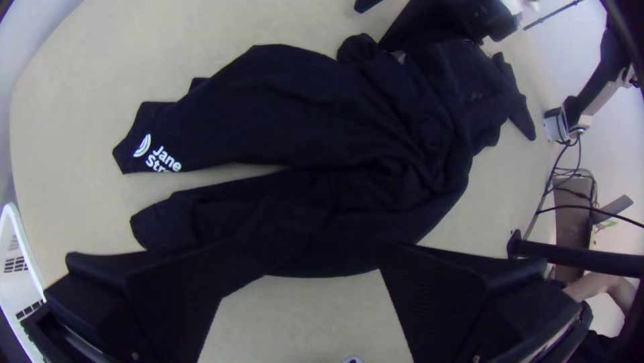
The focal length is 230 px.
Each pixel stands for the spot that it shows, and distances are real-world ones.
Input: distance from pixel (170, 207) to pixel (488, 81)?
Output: 39 centimeters
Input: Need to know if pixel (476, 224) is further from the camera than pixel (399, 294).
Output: yes
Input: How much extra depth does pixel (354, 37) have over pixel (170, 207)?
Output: 3 centimeters
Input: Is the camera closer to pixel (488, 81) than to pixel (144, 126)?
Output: no
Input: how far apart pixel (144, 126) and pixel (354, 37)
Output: 20 centimeters
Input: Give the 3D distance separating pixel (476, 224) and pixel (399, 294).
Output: 23 centimeters
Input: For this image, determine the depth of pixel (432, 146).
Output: 16 centimeters
